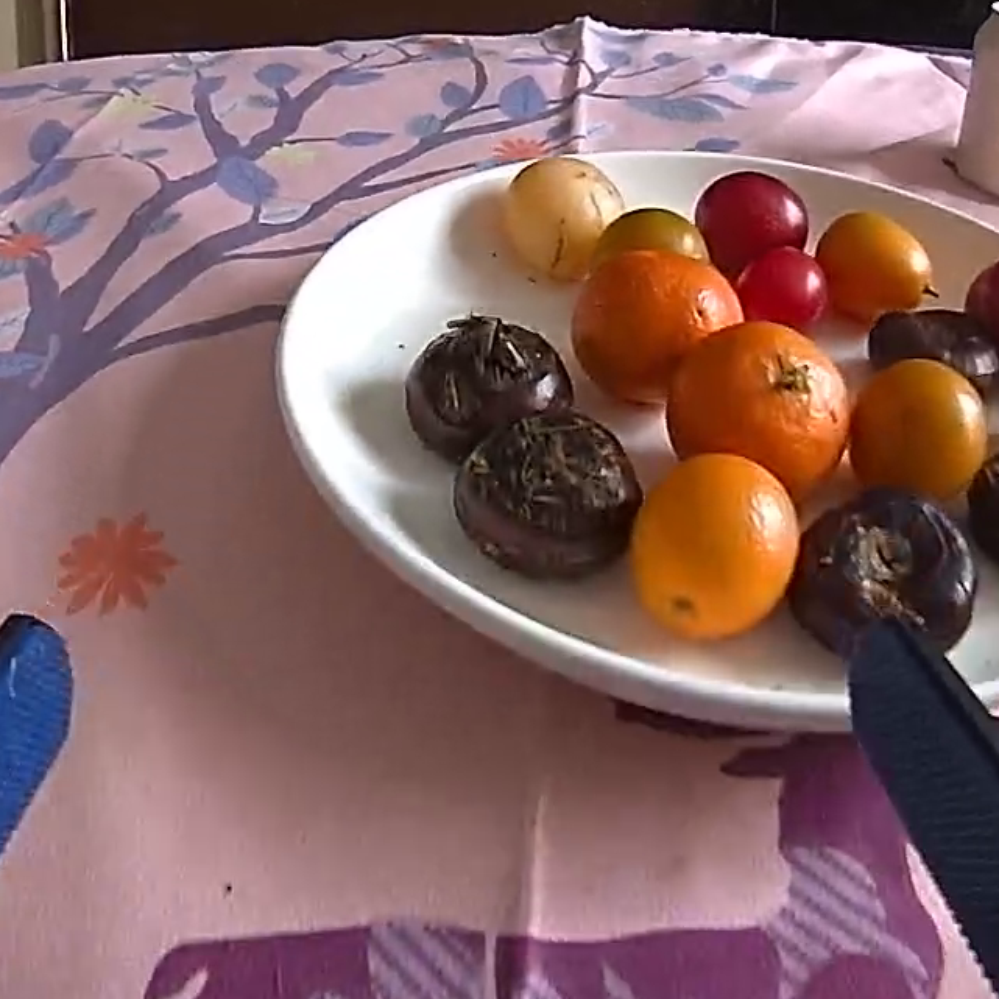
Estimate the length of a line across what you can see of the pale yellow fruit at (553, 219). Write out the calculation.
Real size ≈ 4.1 cm
Endpoints: (526, 264), (588, 162)
Apparent size = √((588 - 526)² + (264 - 162)²) = 119 px
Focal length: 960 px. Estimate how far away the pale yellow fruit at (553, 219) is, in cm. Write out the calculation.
Depth = focal length × real size / apparent size = 960 × 4.1 / 119 = 33.1 cm
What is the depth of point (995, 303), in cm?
26.0
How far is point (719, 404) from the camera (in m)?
0.212
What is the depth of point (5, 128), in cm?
48.9
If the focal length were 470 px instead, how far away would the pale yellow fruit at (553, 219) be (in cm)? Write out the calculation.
Depth = focal length × real size / apparent size = 470 × 4.1 / 119 = 16.2 cm
